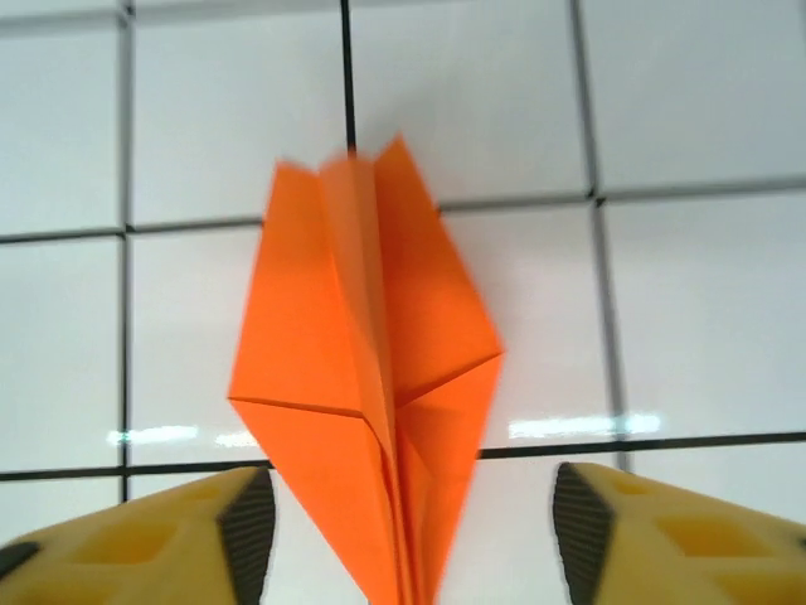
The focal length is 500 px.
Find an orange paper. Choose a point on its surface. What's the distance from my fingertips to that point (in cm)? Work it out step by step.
Where the fingertips would meet: at (413, 491), depth ≈ 9.3 cm
Orange paper: at (368, 362), depth ≈ 18.0 cm
Forward = object depth - fingertip depth = 18.0 - 9.3 = 8.7 cm
Right of the fingertips ≈ -1.4 cm
Down from the fingertips ≈ -1.5 cm
Straight-line distance = √(forward² + right² + down²) = √(8.7² + (-1.4)² + (-1.5)²) = 8.9 cm
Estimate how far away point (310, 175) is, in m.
0.209
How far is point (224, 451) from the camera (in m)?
0.200
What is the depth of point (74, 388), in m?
0.206
